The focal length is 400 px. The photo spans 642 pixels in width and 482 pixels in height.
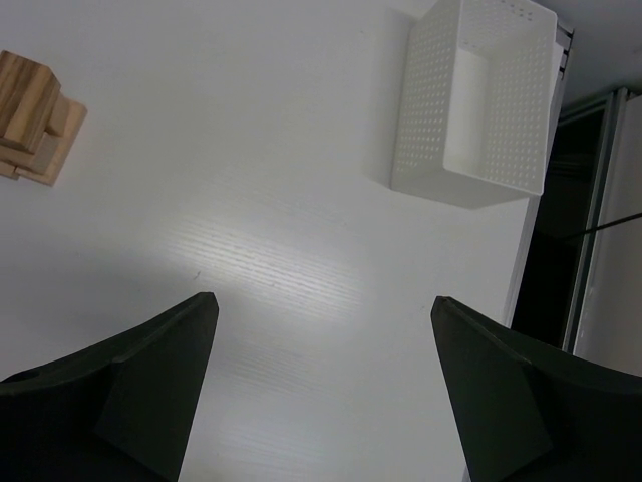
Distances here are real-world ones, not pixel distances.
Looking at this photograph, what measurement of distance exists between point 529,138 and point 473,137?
80 millimetres

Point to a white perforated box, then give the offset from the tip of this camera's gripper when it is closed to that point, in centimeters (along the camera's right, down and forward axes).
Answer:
(476,100), offset (19.1, -20.5, 34.7)

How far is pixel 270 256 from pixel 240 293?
4.7 cm

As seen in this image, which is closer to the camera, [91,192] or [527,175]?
[91,192]

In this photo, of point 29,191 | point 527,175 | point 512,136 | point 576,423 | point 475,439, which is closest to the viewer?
point 576,423

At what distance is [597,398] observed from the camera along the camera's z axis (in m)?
0.06

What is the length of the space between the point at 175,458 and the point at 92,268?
29.2 cm

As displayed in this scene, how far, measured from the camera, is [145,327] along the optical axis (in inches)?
4.07

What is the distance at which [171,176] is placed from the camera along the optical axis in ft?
1.22

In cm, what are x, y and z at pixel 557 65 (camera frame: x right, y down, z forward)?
(33.6, -26.4, 57.2)

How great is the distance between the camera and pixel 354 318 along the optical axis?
42.6cm

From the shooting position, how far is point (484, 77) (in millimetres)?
502

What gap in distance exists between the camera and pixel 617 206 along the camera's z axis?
63.7 centimetres

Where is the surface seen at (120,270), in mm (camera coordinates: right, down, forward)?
(-187, 22, 353)

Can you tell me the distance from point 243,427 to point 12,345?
210 millimetres

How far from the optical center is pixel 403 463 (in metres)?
0.44

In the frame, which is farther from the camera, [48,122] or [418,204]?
[418,204]

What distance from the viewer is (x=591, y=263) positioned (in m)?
0.63
